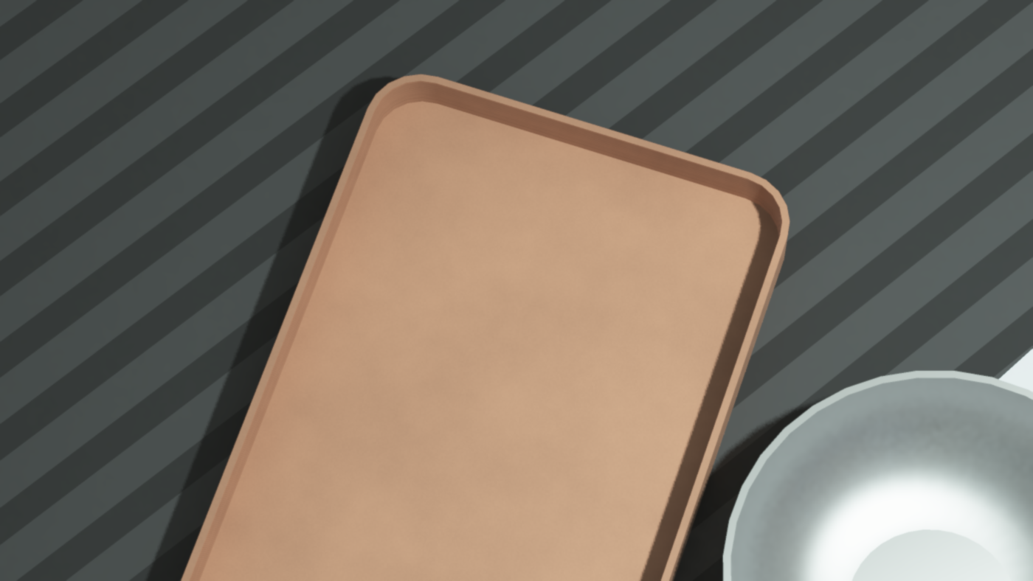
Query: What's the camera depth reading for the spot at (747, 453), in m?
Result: 1.59m.
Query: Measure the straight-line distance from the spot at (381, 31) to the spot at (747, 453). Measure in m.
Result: 0.25m.
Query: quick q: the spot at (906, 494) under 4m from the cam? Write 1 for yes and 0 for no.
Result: 1
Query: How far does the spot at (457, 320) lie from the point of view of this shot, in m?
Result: 1.61m.
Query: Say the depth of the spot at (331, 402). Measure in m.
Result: 1.60m.
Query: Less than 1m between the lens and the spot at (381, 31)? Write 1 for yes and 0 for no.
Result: 0
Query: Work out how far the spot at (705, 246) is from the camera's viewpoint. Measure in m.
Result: 1.62m.
